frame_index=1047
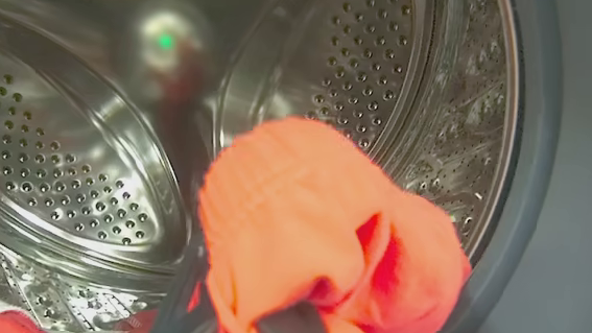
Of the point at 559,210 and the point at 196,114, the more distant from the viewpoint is the point at 196,114.
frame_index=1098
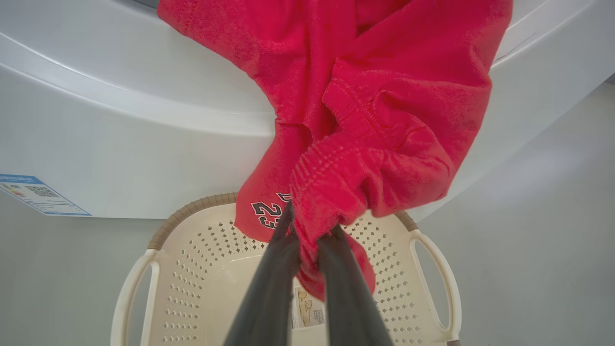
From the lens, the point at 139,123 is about 19.4 cm away.
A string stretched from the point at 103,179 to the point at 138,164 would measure 6.3 cm.
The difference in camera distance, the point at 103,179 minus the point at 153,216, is -9.4 cm.
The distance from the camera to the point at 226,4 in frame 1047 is 38.1 cm.
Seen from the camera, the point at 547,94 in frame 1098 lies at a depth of 18.3 cm.
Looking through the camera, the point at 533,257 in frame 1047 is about 18.1 cm away.
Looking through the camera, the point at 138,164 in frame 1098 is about 23.7 cm away.
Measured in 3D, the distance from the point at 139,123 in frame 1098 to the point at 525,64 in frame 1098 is 30.3 cm.
